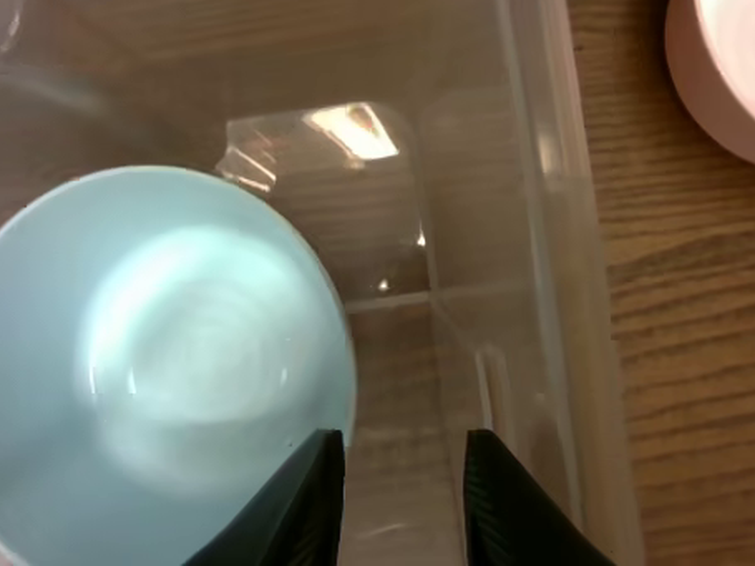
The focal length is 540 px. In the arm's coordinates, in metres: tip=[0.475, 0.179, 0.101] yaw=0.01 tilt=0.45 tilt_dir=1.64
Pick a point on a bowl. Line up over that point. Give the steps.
Bowl: at (140, 359)
Where the gripper would land: (401, 366)
Error right in the image: about -0.086 m
Error up in the image: about 0.005 m
Image right, in the arm's axes = (cos(yaw), sin(yaw)) = (cos(0.01), sin(0.01)) = (1.000, 0.010)
Image up, in the arm's axes = (-sin(yaw), cos(yaw)) = (-0.010, 1.000)
Move = error right * image right + error up * image up = -0.086 * (1.000, 0.010) + 0.005 * (-0.010, 1.000) = (-0.086, 0.004) m
Target = tip + move = (0.475, 0.179) + (-0.086, 0.004) = (0.389, 0.183) m
Length of the move = sqrt((-0.086)^2 + 0.004^2) = 0.086 m
Already lined up (within 0.02 m)? 0.086 >= 0.02, so no
